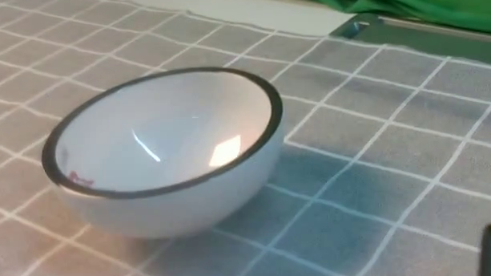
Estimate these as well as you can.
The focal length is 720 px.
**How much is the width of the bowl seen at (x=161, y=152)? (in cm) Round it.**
10 cm.

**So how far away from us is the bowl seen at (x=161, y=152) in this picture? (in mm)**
369 mm.

